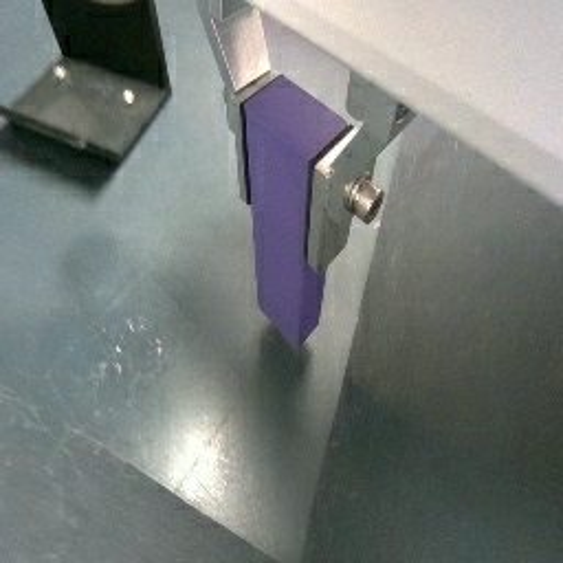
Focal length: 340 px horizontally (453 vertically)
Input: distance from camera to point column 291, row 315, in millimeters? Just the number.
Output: 185
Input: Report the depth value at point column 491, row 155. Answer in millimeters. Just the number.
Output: 64
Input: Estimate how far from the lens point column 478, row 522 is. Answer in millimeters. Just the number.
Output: 112
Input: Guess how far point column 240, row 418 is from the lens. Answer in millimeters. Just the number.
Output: 191
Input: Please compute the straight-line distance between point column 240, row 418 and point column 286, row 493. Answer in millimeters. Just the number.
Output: 38
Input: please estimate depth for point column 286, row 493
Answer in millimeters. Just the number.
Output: 175
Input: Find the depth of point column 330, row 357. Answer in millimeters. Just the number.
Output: 208
